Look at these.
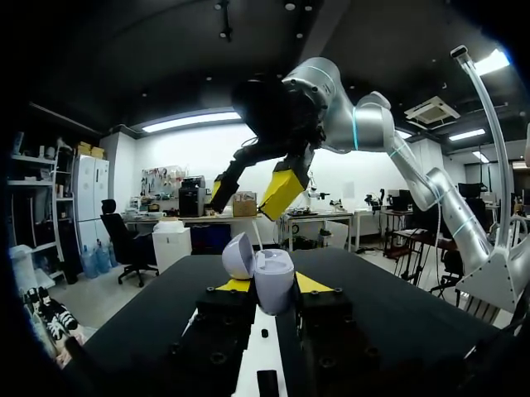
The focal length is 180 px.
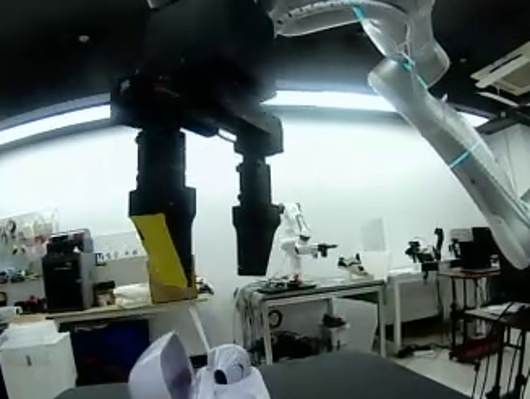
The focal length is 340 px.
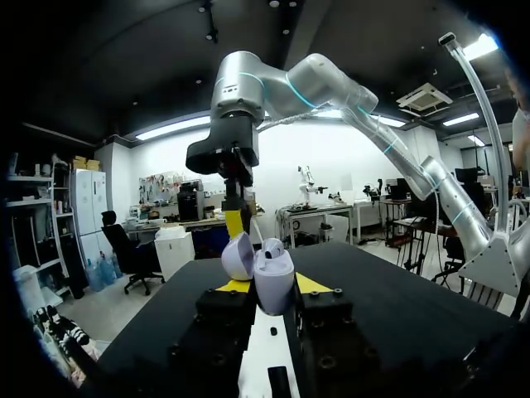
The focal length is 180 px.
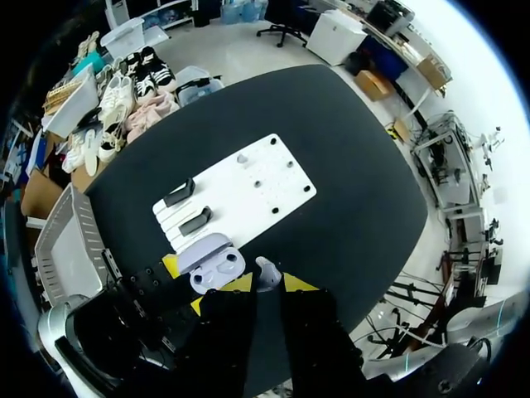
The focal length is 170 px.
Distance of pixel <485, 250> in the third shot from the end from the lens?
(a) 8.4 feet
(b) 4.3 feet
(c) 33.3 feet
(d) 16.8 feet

(a) 8.4 feet

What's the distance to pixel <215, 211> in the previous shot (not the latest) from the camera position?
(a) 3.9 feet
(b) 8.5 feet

(b) 8.5 feet

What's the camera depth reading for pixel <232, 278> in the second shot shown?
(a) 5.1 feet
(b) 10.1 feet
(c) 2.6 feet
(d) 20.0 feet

(b) 10.1 feet

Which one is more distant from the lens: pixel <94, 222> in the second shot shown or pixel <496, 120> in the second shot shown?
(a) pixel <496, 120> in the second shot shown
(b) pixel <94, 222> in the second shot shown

(a) pixel <496, 120> in the second shot shown

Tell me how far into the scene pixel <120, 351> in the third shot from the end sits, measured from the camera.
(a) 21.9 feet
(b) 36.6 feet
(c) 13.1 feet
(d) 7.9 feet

(d) 7.9 feet

